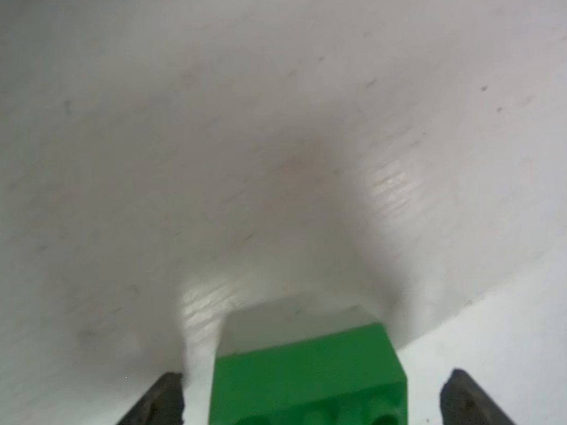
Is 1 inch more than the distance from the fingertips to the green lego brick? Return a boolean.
true

